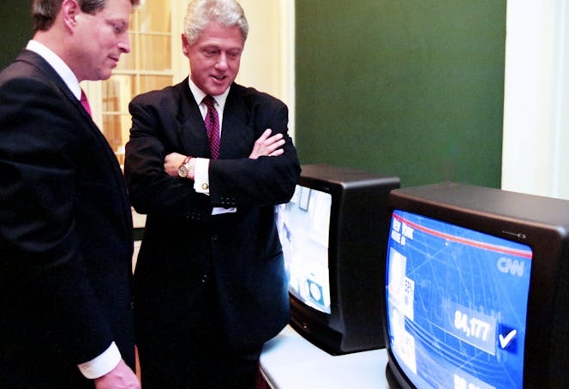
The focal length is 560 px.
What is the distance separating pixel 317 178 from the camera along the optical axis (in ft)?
5.01

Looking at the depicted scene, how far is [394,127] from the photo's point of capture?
1.93 meters

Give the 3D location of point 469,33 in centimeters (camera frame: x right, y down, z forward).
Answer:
(52, -45, 157)

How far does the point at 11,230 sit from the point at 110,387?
0.38 metres

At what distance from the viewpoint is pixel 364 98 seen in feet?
6.91

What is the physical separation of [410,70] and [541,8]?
59cm

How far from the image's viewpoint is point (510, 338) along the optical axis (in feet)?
2.80

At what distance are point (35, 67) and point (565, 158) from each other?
1.13m

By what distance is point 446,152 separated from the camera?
5.53ft

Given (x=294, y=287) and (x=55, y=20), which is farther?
(x=294, y=287)

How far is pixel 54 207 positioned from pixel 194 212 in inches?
19.6

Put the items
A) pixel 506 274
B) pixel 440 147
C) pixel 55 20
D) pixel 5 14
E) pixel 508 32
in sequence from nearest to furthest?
pixel 506 274 → pixel 55 20 → pixel 508 32 → pixel 440 147 → pixel 5 14

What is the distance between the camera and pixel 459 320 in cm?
97

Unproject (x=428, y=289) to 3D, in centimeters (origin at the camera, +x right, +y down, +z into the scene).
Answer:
(27, 18, 106)

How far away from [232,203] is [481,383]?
2.50 feet

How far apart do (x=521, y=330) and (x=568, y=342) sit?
6 centimetres

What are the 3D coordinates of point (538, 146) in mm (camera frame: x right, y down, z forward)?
(582, -111, 1291)

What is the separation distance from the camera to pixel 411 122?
1.84 m

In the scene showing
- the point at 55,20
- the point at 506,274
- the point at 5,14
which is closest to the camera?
the point at 506,274

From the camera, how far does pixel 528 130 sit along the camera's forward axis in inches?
52.1

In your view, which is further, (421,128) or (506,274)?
(421,128)

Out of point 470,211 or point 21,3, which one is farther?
point 21,3

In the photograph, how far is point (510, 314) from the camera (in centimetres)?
85
